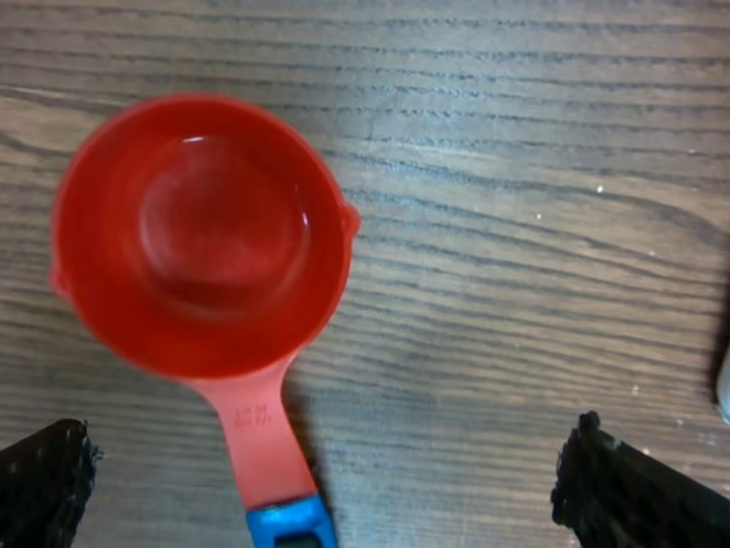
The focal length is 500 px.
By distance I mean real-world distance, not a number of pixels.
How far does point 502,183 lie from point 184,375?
0.326 feet

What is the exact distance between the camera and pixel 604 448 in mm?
86

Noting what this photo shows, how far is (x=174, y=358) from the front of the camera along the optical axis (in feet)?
0.377

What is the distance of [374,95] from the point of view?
134mm

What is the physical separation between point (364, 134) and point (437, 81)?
0.080ft

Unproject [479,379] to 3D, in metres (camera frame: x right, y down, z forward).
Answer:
(0.035, 0.032, 0.153)

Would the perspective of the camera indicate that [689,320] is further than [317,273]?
Yes

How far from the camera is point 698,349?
6.27 inches

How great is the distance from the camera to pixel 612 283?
0.152 metres

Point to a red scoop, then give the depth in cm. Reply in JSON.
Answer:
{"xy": [204, 236], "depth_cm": 13.3}

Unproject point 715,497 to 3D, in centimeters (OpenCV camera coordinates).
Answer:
(4.8, 3.1, 7.1)

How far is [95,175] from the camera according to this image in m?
0.104

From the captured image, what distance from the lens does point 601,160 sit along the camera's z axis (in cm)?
14.5

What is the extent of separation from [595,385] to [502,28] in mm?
109

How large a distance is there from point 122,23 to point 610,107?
5.28 inches

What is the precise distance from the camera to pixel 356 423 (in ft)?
0.493

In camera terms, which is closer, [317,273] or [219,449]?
[317,273]

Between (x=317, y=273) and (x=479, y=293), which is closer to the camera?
(x=317, y=273)
